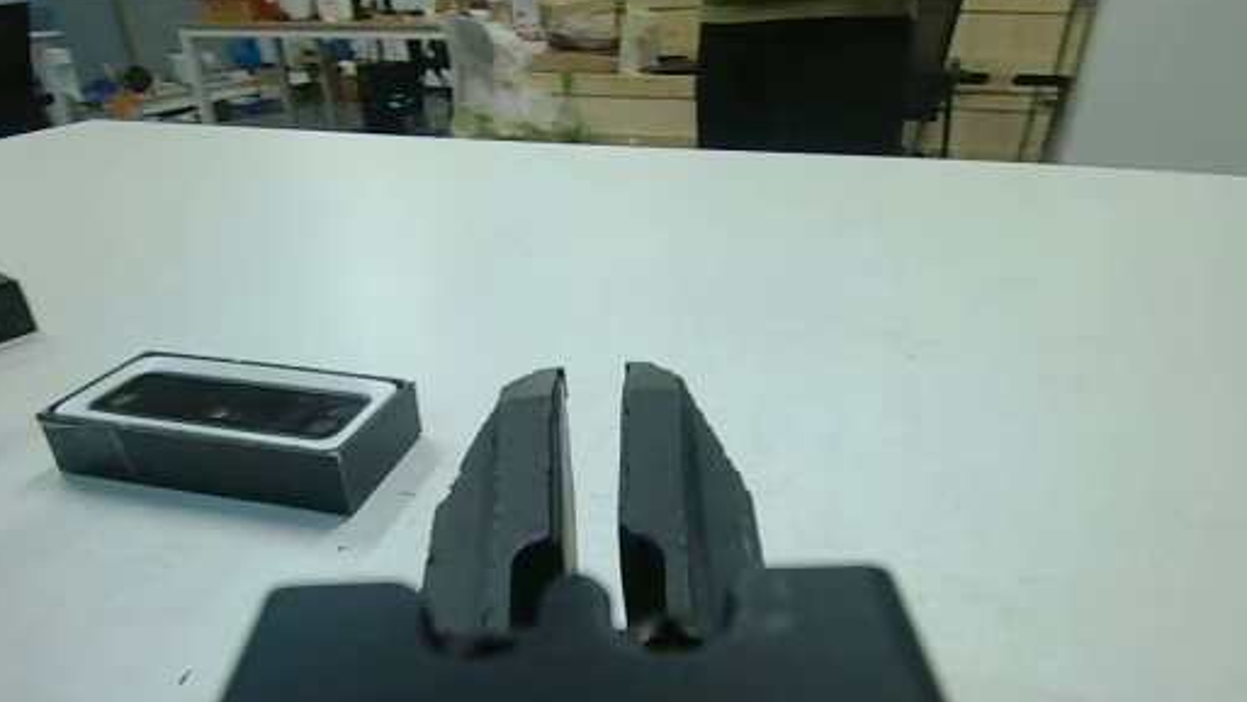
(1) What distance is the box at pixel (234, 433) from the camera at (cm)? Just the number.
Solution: 21.8
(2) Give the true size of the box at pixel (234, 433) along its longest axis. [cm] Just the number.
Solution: 11.3
